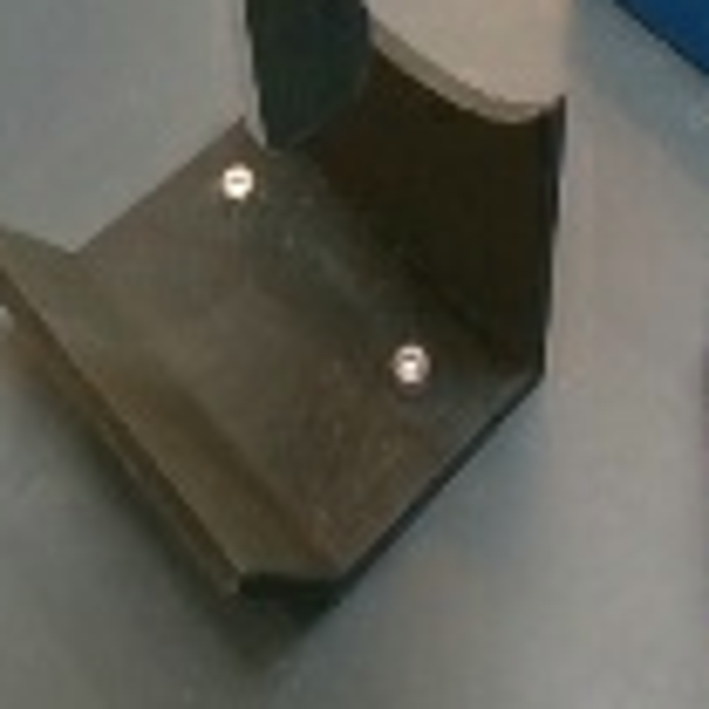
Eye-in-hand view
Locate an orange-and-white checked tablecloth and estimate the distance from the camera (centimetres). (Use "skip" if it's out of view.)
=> skip
Any dark fixture in view?
=> Yes
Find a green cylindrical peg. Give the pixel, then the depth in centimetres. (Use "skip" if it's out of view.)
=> skip
I want to know how far the surface at [105, 603] is from the camera. No need to be exact.
=> About 27cm
